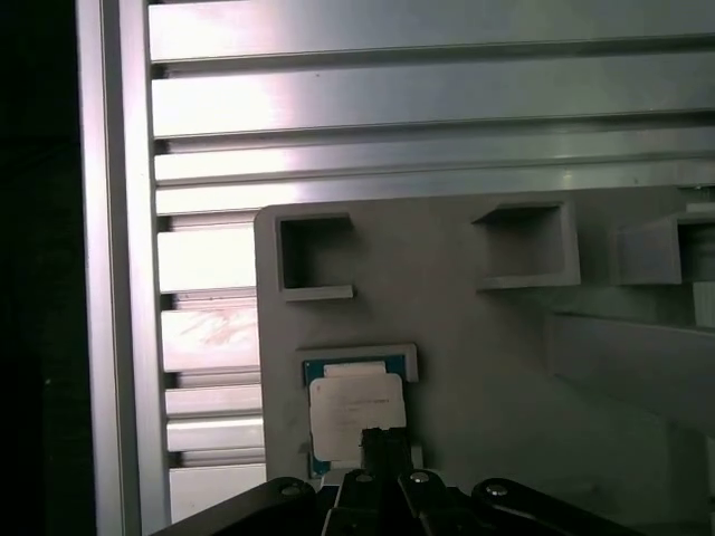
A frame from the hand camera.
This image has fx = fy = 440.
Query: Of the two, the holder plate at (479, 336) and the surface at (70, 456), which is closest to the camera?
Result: The holder plate at (479, 336)
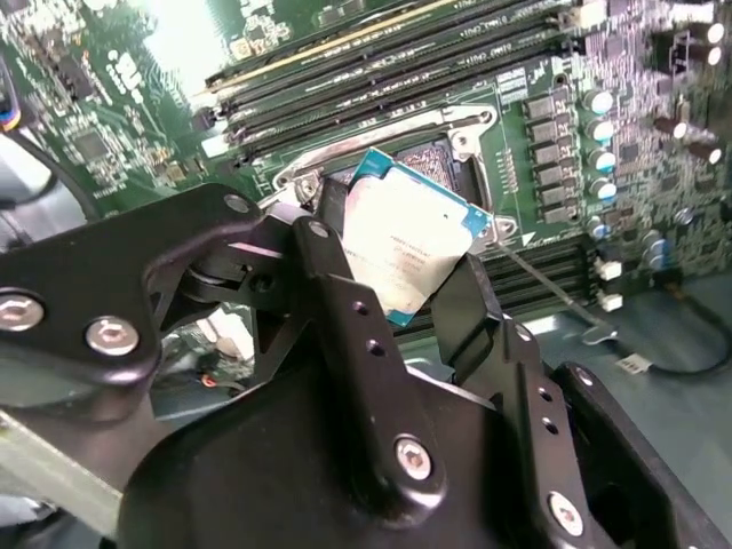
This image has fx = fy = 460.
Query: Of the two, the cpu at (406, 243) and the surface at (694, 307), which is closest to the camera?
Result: The cpu at (406, 243)
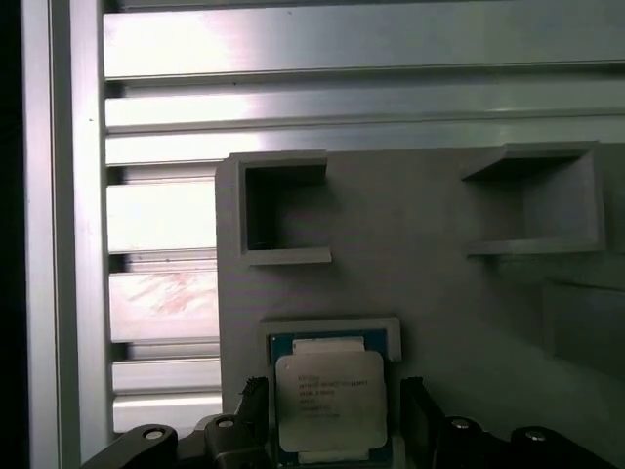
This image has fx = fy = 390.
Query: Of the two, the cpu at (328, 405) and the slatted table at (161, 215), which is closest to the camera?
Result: The cpu
